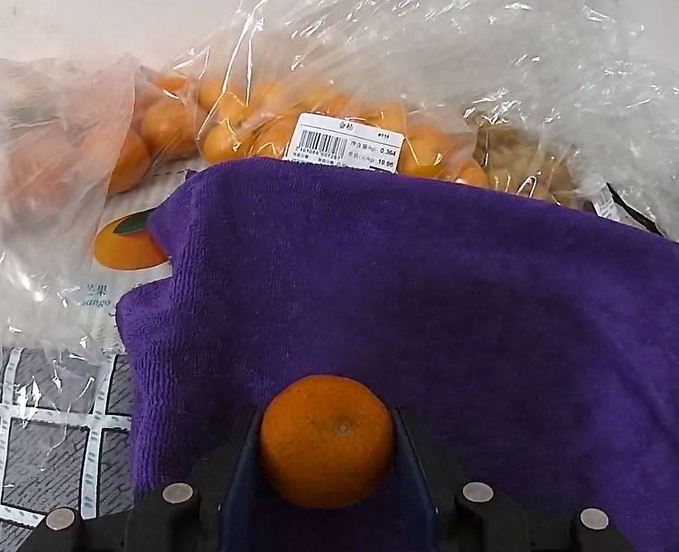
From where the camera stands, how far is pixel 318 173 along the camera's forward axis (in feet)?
0.551

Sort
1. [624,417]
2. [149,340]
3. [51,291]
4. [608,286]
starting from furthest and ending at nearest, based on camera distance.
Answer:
1. [608,286]
2. [624,417]
3. [51,291]
4. [149,340]

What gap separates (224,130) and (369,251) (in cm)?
10.5

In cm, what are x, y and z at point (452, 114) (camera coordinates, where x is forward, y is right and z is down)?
(23.5, 7.2, -10.3)

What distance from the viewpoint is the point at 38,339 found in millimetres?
127

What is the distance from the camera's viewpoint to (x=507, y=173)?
22.6 cm

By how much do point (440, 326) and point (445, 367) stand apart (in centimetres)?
1.9

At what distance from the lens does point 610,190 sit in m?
0.223

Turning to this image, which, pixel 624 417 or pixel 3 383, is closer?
pixel 3 383

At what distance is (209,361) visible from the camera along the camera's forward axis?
118 millimetres

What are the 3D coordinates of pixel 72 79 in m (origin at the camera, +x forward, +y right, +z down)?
(0.165, -0.142, -0.111)

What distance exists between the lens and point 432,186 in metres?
0.178

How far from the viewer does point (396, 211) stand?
0.176 meters

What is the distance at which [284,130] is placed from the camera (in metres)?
0.204

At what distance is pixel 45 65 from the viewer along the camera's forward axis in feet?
0.526

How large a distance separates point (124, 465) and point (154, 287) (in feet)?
0.208

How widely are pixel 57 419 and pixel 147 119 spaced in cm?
17.0

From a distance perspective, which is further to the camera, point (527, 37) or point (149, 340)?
point (527, 37)

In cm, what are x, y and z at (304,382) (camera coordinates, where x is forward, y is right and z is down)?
(10.9, -1.0, 2.9)

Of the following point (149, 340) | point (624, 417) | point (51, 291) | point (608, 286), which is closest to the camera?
point (149, 340)

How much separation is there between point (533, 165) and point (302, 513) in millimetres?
224

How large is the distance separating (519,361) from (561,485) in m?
0.058

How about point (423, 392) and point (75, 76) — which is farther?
point (75, 76)
